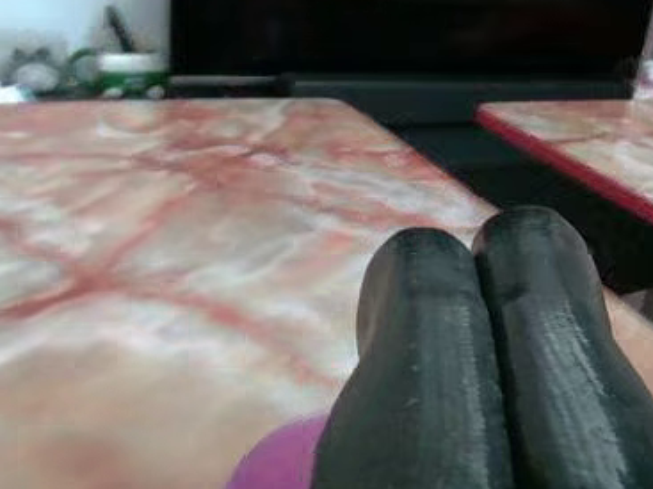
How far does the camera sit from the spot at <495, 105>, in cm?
around 86.4 centimetres
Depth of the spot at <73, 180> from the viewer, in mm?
around 532 millimetres
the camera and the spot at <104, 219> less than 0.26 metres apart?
no
